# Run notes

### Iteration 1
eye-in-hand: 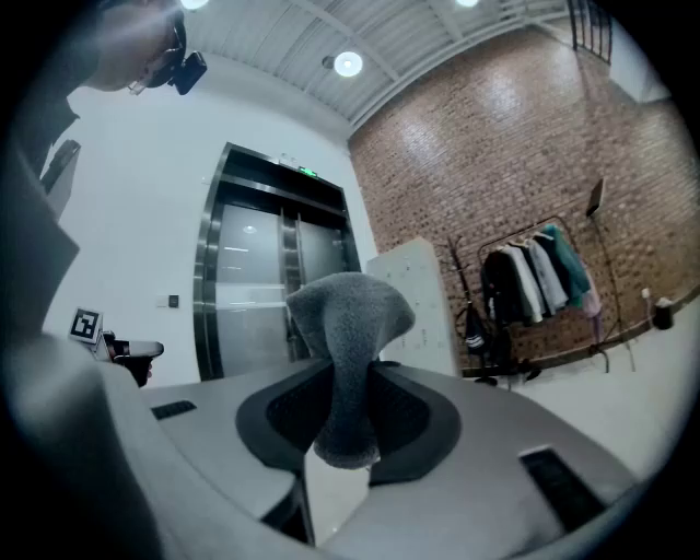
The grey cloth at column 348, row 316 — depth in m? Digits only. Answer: 0.10
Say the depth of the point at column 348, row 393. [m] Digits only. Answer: 0.09

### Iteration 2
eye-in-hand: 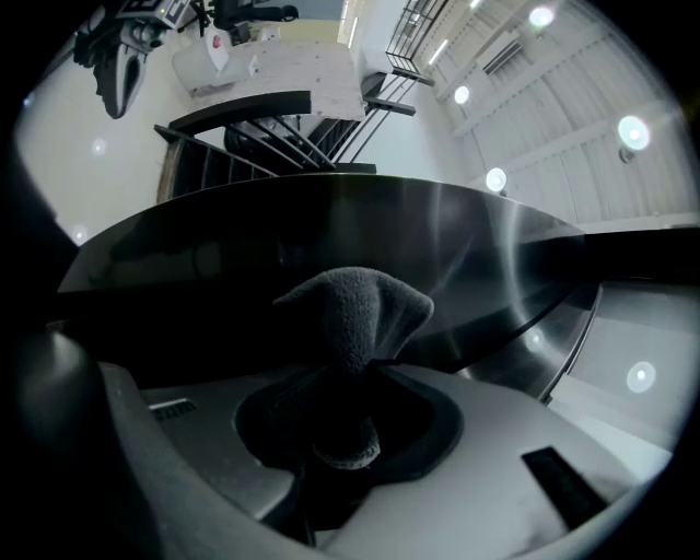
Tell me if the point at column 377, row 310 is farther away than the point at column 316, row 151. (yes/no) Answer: No.
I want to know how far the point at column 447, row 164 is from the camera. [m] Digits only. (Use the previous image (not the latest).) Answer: 1.72
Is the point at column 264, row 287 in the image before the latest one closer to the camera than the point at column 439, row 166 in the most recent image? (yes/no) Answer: Yes.

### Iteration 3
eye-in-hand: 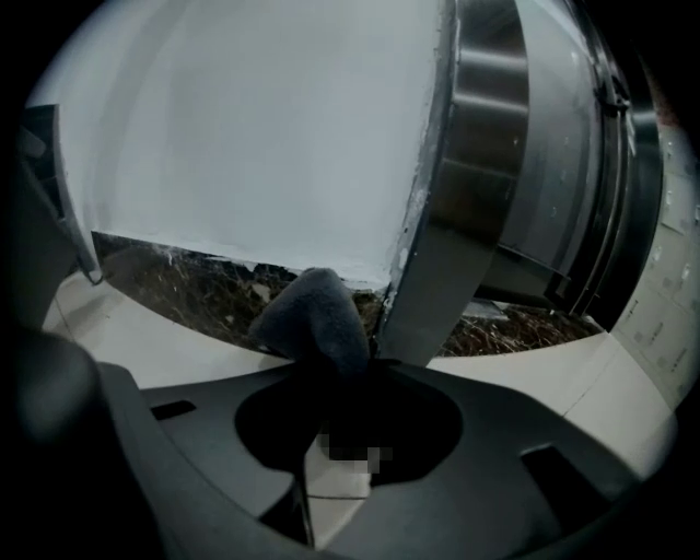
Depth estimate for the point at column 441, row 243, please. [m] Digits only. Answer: 0.12
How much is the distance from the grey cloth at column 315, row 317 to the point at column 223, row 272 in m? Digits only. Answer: 0.13
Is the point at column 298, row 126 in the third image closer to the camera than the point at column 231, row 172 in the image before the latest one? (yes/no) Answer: Yes.
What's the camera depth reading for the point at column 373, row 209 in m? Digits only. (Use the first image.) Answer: 2.54
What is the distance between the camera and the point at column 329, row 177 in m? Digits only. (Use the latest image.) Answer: 0.12
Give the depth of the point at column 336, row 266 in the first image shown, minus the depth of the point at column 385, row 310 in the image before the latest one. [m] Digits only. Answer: 2.03
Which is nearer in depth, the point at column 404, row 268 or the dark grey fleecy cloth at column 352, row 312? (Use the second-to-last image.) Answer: dark grey fleecy cloth at column 352, row 312
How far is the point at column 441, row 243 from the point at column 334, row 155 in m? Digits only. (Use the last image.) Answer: 0.11
